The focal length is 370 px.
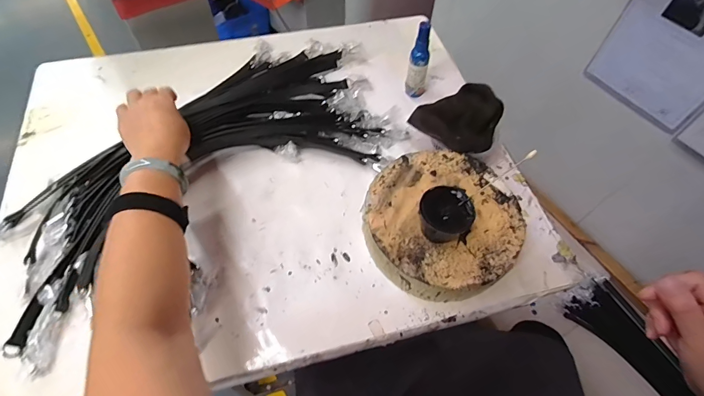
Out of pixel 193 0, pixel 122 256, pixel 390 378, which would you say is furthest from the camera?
pixel 193 0

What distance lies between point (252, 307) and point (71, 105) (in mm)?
471

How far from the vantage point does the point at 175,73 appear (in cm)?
66.9

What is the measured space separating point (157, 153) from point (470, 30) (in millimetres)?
917

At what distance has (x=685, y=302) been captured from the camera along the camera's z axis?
0.301 m

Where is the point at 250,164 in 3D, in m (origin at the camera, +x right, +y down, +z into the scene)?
(-0.156, -0.052, 0.575)

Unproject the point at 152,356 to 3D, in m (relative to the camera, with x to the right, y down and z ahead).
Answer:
(-0.133, 0.105, 0.249)

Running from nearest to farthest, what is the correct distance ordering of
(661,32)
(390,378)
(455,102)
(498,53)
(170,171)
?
(170,171) < (455,102) < (390,378) < (661,32) < (498,53)

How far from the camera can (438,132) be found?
0.534m

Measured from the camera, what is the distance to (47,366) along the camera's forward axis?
16.25 inches

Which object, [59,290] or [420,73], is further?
[420,73]

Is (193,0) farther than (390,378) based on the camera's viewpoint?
Yes

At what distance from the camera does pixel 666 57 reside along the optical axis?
26.72 inches

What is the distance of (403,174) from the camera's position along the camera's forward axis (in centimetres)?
50.9

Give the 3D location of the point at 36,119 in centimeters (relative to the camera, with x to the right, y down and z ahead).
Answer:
(-50.3, -12.5, 59.6)

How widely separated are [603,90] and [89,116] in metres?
0.986

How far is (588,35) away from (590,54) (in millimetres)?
41

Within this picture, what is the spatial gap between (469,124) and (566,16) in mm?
458

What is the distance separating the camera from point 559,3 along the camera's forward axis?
0.786 metres

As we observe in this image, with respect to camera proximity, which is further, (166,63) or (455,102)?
(166,63)

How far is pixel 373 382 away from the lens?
1.974 ft

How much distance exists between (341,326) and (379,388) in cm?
20.8

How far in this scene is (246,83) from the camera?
2.144 feet
